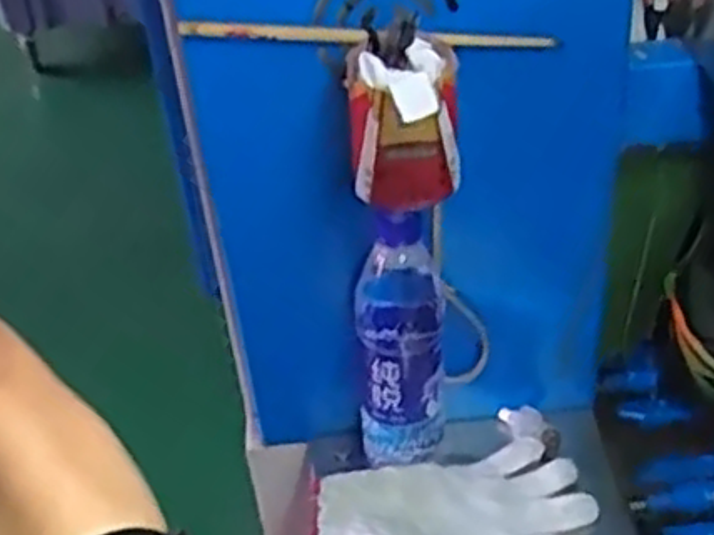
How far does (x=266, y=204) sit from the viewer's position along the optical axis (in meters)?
0.743

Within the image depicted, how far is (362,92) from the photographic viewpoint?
581mm

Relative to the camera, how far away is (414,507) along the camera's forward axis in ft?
2.381

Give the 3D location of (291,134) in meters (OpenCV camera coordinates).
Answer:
(-0.044, -0.090, 0.694)

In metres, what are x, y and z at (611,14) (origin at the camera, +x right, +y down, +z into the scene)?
(0.168, -0.168, 0.668)

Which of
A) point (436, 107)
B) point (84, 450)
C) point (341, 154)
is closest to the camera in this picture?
point (84, 450)

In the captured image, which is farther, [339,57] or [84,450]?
[339,57]

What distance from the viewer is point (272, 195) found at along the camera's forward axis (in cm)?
73.7

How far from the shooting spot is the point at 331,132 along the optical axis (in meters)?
0.682

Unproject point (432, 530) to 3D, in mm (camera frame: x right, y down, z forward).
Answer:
(54, 189, 714)

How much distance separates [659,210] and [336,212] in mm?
261

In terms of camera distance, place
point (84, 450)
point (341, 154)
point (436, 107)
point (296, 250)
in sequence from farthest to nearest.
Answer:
1. point (296, 250)
2. point (341, 154)
3. point (436, 107)
4. point (84, 450)

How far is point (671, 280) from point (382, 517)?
0.316 m

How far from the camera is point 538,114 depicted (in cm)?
73.5

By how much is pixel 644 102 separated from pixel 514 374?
251 millimetres

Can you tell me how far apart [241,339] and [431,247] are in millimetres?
190

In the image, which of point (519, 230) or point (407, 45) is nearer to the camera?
point (407, 45)

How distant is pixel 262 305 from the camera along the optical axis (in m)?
0.794

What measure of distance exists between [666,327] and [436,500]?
0.278m

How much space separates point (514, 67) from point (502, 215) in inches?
4.60

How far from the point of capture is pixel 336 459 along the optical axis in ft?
2.621

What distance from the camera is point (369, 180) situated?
612 millimetres

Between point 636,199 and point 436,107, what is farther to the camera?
point 636,199
